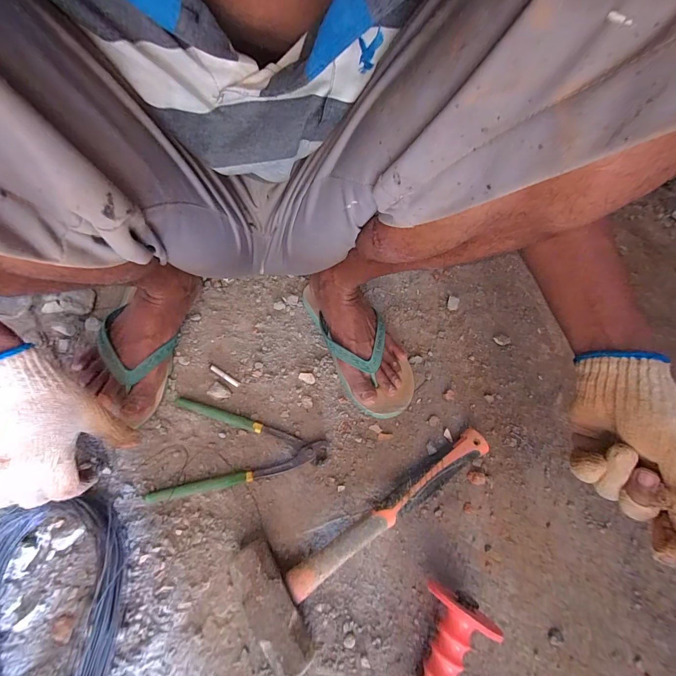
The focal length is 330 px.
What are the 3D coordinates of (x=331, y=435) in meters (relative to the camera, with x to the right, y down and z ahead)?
(-0.009, 0.136, 0.455)

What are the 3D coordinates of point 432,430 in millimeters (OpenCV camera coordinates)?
(137, 134, 470)

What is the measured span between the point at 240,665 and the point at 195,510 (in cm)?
15.4

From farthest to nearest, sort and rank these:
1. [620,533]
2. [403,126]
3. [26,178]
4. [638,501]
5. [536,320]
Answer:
[536,320]
[620,533]
[638,501]
[403,126]
[26,178]

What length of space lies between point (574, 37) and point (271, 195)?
10.82 inches

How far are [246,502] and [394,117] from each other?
41.6cm

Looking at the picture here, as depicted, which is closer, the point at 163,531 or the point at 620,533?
the point at 163,531

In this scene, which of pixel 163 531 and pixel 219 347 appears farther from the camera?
pixel 219 347

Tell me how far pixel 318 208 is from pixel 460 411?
36.6 cm

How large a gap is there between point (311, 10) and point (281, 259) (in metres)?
0.25

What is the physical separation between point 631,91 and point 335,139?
0.579 feet

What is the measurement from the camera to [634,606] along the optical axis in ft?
1.25

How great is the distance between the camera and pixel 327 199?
272mm

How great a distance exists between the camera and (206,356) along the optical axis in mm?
496

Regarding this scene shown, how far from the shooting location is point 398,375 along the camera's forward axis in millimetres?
473

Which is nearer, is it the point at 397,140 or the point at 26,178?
the point at 26,178

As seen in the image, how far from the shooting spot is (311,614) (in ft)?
1.15

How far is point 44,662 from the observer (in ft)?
1.00

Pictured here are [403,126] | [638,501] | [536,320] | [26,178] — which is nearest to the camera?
[26,178]

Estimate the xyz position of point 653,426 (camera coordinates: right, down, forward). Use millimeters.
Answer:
(239, 67, 247)

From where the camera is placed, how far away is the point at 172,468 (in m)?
0.41

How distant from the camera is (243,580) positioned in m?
0.33

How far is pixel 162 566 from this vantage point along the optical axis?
35.6 cm
